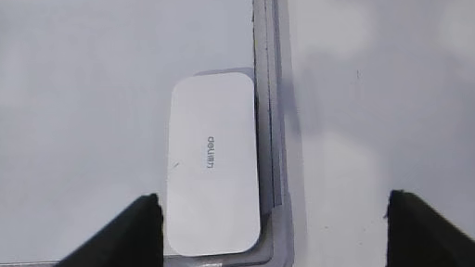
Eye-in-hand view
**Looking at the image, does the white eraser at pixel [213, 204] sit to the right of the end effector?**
no

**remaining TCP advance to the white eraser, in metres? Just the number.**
0.147

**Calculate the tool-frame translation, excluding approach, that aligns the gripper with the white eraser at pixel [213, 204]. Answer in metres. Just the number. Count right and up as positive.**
(-0.035, -0.093)

